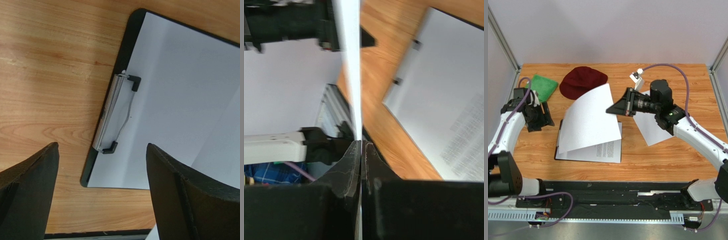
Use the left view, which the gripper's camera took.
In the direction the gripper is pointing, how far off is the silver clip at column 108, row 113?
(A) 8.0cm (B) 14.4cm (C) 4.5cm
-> (A) 8.0cm
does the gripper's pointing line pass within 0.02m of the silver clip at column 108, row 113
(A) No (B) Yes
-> (A) No
